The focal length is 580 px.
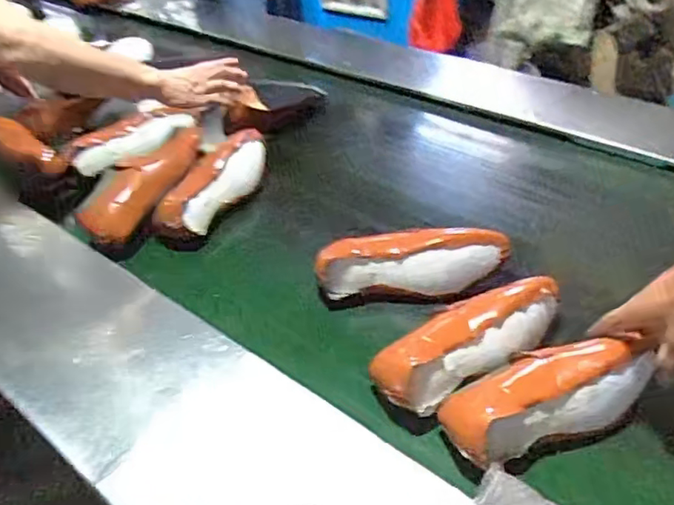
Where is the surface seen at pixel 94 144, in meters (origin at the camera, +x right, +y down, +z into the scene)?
(-0.448, -0.201, 1.072)

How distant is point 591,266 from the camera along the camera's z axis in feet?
3.170

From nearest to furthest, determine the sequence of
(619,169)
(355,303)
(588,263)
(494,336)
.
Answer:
(494,336), (355,303), (588,263), (619,169)

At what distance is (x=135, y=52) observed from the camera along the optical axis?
4.982 ft

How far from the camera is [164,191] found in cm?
93.2

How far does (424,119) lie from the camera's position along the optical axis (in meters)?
1.231

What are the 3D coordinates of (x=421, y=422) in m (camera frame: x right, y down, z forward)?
(0.096, 0.193, 0.658)

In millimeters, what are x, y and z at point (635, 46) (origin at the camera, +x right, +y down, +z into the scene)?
(684, -472, 1327)

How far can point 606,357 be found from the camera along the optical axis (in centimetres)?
62.8

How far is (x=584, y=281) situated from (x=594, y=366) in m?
0.380

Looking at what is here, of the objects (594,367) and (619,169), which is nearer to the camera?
(594,367)

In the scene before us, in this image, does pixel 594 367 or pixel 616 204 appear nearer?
pixel 594 367

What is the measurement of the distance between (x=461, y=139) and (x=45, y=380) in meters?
0.856

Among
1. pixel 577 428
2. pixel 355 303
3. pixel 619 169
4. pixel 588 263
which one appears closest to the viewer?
pixel 577 428

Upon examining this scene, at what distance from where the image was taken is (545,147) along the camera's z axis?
3.694 feet

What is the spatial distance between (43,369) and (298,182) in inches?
19.96

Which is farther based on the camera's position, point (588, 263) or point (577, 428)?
point (588, 263)

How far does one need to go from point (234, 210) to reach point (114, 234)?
0.630ft

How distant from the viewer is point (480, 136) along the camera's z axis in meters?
1.166

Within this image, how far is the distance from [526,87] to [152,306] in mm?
1016

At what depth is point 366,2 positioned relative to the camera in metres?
2.527

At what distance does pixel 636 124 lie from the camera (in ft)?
4.177

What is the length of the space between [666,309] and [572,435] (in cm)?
17.1
